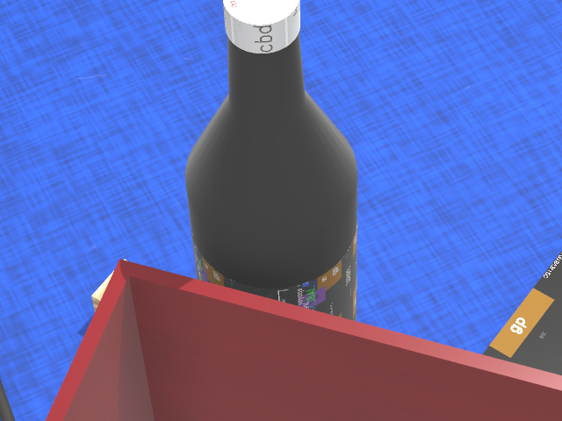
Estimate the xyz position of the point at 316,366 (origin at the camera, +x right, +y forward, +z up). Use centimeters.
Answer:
(1.6, 79.9, -6.9)

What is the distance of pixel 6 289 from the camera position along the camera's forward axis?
99.0 centimetres

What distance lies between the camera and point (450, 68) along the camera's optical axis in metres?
1.07

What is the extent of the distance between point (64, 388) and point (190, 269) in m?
0.24

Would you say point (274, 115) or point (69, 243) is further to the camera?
point (69, 243)

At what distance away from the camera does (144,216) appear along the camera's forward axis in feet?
3.33

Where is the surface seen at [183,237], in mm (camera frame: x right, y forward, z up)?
(-54, 1007, -15)

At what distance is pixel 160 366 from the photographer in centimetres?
84.7

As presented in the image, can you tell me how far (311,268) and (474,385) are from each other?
0.09 metres

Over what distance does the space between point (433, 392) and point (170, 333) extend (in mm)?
123

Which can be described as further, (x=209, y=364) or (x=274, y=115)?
(x=209, y=364)

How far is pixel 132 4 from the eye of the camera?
1109mm

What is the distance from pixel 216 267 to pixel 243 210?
1.89 inches

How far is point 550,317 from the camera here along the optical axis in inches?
37.36

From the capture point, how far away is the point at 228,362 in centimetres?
82.3

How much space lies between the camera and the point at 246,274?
0.80 meters

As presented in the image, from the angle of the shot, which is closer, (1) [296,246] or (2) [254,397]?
(1) [296,246]
